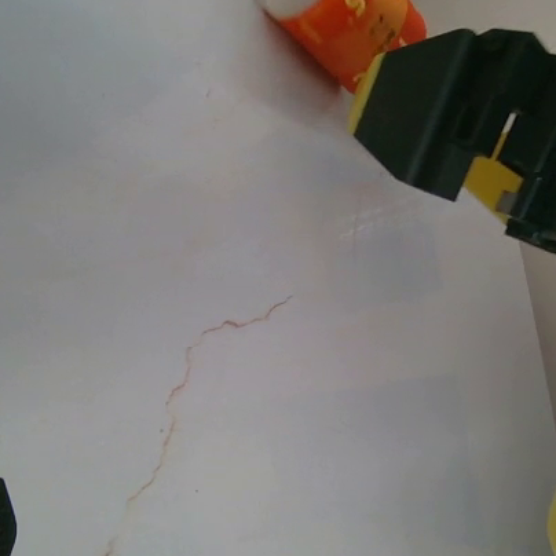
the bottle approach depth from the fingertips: 25 cm
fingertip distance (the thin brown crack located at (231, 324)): 13 cm
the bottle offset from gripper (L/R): 4 cm right
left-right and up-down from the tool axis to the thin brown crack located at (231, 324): 2 cm left and 3 cm down
